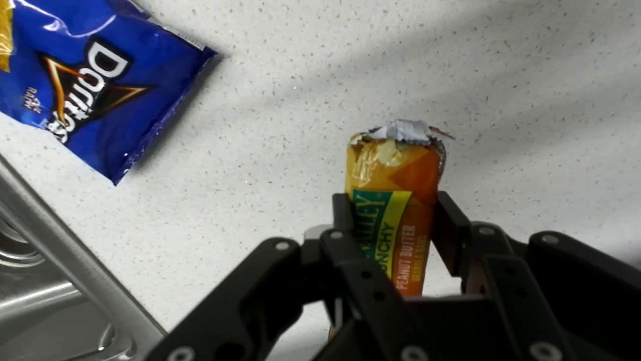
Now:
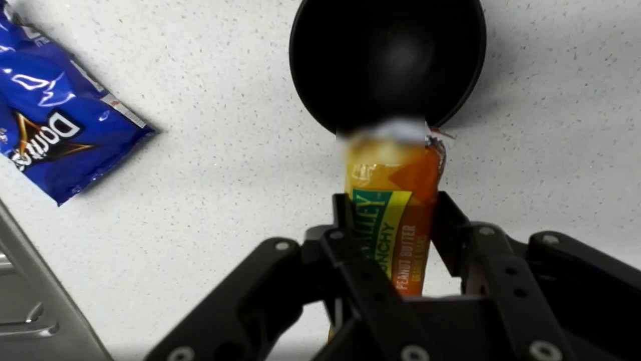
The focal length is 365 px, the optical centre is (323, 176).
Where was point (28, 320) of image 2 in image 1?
[100, 347]
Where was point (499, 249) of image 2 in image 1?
on the gripper
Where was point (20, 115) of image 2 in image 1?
[49, 61]
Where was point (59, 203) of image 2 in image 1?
[114, 184]
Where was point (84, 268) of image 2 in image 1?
[154, 267]
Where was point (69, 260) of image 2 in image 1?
[135, 261]
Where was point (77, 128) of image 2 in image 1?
[124, 62]
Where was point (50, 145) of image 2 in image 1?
[94, 95]
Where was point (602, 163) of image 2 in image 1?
out of view
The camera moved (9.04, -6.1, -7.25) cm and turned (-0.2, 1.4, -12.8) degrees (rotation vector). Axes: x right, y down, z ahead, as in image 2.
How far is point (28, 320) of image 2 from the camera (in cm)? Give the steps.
In image 1: (100, 347)
Lens distortion: small
Corrected for the turn = (100, 347) rotated by (0.2, -1.4, 12.8) degrees = (55, 293)
Parallax in x = 55 − 28 = 27 px
Pixels from centre = 55 − 323 = -268 px
Depth = (focal length × move right − pixels from centre × move ahead) / parallax = (365 × 9.04 − (-268) × (-7.25)) / 27 = (3299.6 − 1943) / 27 = 1356.6 / 27 = 50.2 cm
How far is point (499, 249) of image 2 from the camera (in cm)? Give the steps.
In image 1: it moves with the camera, so can't triangulate
Depth by eye ≈ 11.0 cm
